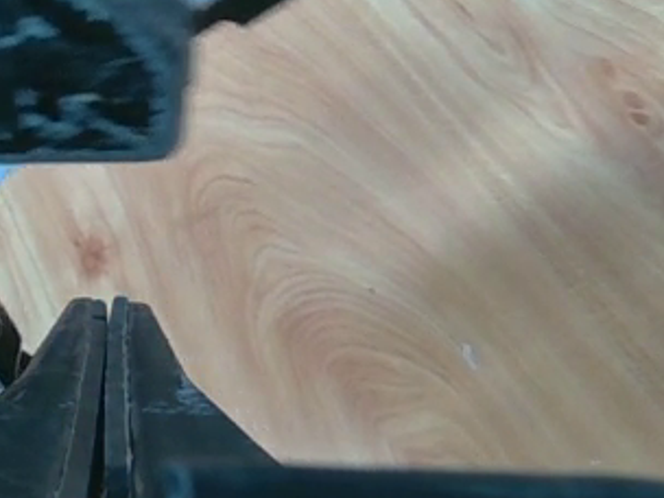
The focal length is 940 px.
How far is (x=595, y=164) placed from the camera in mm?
263

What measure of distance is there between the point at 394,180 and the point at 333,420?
7.0cm

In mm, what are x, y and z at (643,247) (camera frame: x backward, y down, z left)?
(-253, -1, -73)

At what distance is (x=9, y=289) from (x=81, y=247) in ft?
0.107

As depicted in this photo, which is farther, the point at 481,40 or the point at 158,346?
the point at 481,40

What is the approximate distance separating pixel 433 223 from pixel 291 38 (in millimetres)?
79

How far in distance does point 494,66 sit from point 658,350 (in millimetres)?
87

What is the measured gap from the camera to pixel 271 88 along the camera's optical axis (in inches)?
11.87

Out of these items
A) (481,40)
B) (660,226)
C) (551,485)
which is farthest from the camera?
(481,40)

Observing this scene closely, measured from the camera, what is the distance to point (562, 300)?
25.6 cm

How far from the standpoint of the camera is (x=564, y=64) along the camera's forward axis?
10.72 inches

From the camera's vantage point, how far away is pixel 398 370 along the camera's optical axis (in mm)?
265

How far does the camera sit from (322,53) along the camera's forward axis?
299 mm

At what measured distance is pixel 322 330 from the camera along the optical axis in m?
0.275

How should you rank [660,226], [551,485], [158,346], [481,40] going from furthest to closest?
[481,40], [660,226], [158,346], [551,485]

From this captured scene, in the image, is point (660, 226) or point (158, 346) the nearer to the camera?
point (158, 346)

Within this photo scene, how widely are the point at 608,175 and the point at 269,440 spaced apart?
0.113m

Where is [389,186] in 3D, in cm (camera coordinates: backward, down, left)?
(-28.0, -1.8, -1.5)

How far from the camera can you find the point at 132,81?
6.6cm

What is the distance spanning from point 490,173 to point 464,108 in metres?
0.021

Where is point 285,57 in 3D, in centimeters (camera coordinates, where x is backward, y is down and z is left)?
(-30.3, -6.1, 1.6)

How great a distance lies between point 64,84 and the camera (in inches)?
2.56

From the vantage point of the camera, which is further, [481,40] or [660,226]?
[481,40]
